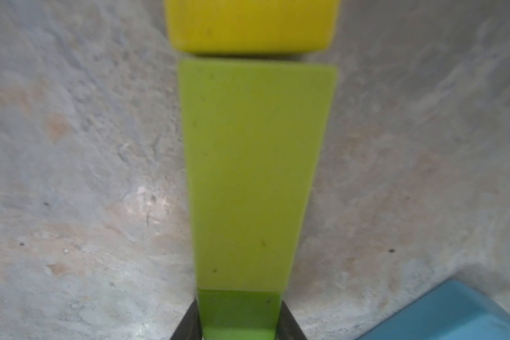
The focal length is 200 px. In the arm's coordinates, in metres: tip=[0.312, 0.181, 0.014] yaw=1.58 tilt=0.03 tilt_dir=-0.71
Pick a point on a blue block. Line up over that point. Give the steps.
Blue block: at (452, 326)
Where the gripper would land: (237, 308)
Error right in the picture: about 0.084 m
Error up in the picture: about 0.010 m (as if seen from straight overhead; perspective puts the point's pixel below the landing spot)
Picture right, in the arm's axes = (cos(yaw), sin(yaw)) = (cos(1.58), sin(1.58)) = (-0.009, 1.000)
Picture up, in the arm's axes = (-sin(yaw), cos(yaw)) = (-1.000, -0.009)
Move = error right * picture right + error up * picture up = 0.084 * (-0.009, 1.000) + 0.010 * (-1.000, -0.009) = (-0.011, 0.084) m
New position = tip + move = (0.312, 0.181) + (-0.011, 0.084) = (0.301, 0.265) m
Distance to move = sqrt((-0.011)^2 + 0.084^2) = 0.085 m
Lined up before moving (within 0.02 m)? 0.085 >= 0.02, so no
